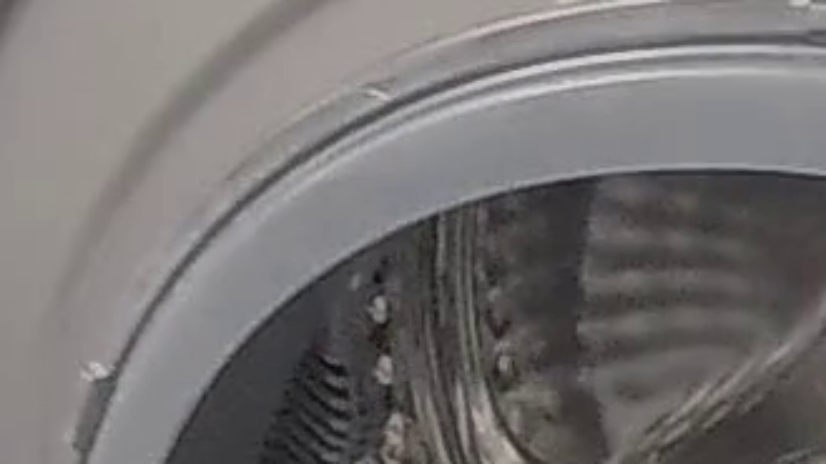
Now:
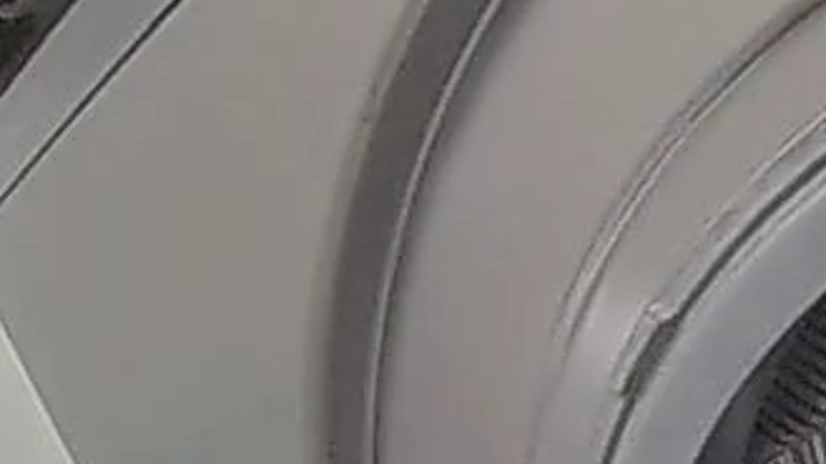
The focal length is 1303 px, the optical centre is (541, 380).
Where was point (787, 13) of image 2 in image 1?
[197, 74]
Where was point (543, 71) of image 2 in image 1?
[3, 123]
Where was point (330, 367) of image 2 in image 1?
out of view
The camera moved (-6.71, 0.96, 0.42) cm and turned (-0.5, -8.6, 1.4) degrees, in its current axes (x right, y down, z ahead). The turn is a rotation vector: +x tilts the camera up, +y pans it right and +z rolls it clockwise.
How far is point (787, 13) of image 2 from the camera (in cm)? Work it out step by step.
In image 1: (197, 74)
Lens distortion: too large to triangulate
Depth ≈ 21.0 cm
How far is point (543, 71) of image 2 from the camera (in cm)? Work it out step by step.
In image 1: (3, 123)
Lens distortion: too large to triangulate
Depth ≈ 24.1 cm
